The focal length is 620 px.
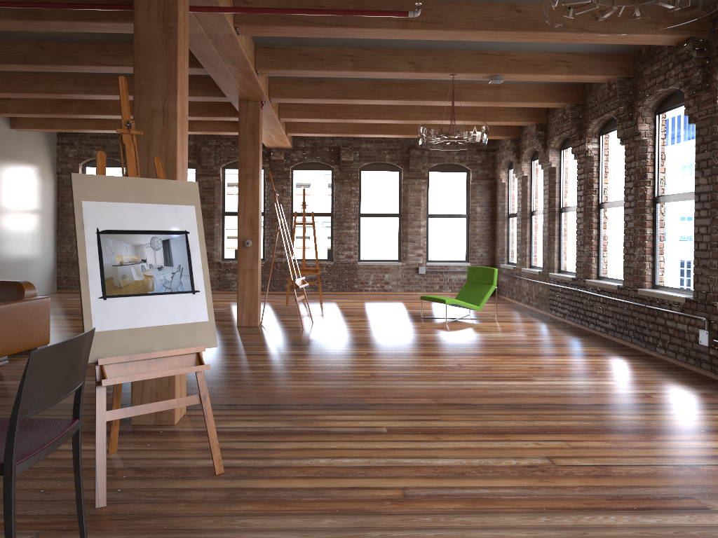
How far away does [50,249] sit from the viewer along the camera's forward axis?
1281cm

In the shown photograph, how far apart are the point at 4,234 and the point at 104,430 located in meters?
9.62

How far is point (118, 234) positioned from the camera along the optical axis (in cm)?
320

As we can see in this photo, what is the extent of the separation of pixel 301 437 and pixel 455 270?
32.4 ft

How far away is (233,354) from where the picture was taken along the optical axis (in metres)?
6.50

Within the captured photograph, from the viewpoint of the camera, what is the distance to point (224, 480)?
3187mm

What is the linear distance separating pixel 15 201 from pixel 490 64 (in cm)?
901

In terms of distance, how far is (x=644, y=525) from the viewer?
8.96 ft

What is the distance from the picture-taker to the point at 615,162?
8.10 meters

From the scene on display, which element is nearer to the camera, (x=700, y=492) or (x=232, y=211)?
(x=700, y=492)

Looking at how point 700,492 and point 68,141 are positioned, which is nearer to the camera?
point 700,492

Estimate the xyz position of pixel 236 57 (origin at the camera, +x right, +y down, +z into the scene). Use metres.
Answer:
(-1.26, -1.88, 6.40)

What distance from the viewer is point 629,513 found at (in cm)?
285

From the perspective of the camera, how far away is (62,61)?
6909mm

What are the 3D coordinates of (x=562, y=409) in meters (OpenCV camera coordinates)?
(1.50, 1.24, 4.56)

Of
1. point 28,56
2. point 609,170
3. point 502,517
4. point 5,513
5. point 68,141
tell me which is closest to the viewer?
point 5,513

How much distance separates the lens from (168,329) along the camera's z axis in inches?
128

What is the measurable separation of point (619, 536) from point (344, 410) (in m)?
2.21

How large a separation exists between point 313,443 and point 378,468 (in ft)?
1.79

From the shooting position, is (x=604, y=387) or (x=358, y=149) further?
(x=358, y=149)

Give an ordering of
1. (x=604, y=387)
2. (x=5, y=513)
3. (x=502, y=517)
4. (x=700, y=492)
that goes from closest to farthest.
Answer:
(x=5, y=513), (x=502, y=517), (x=700, y=492), (x=604, y=387)

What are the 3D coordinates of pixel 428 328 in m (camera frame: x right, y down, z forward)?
(0.96, 1.21, 8.51)

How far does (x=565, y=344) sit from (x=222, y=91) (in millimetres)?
5494
